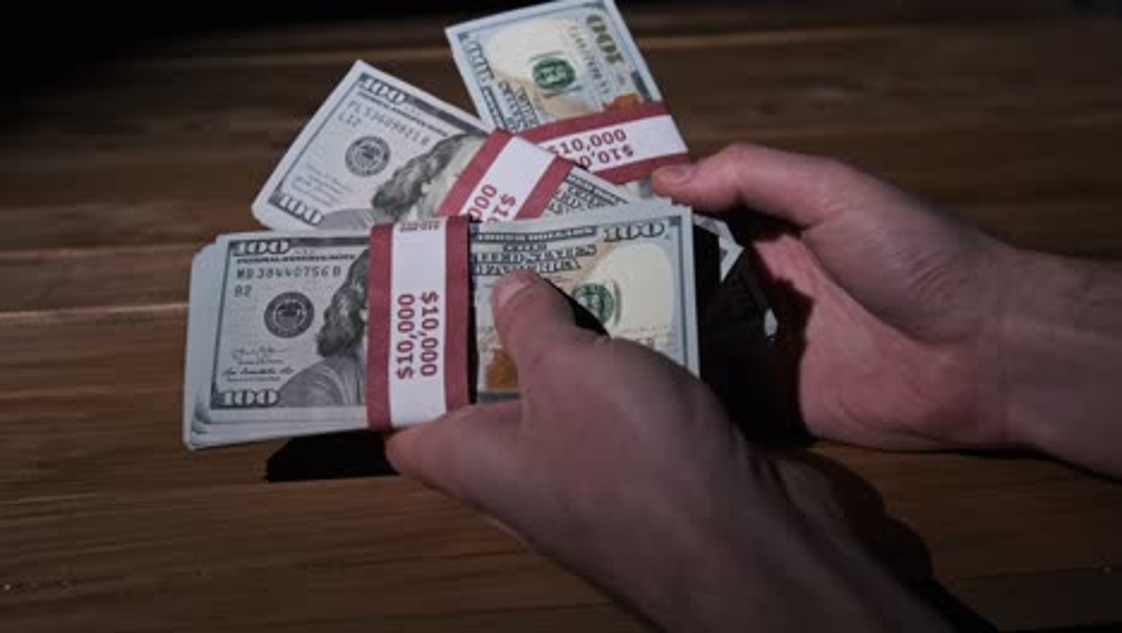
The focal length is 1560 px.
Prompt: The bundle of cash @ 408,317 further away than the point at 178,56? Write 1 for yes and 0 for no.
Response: 0

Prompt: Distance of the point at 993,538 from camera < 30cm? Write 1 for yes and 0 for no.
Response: 0

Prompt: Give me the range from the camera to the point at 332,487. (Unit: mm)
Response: ~468mm

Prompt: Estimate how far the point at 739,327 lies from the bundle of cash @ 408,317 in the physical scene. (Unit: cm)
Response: ~10.3cm

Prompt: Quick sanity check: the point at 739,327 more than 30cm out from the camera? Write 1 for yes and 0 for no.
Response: 1

